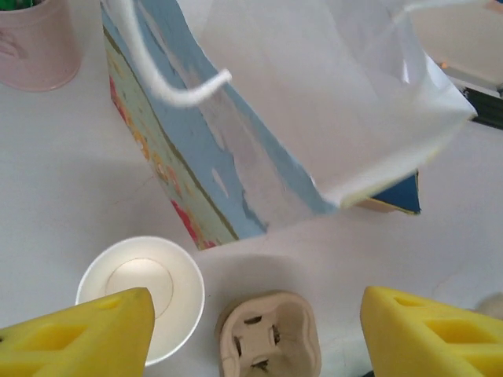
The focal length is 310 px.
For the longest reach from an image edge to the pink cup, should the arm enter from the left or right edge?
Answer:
right
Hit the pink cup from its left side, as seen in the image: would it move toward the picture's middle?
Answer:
yes
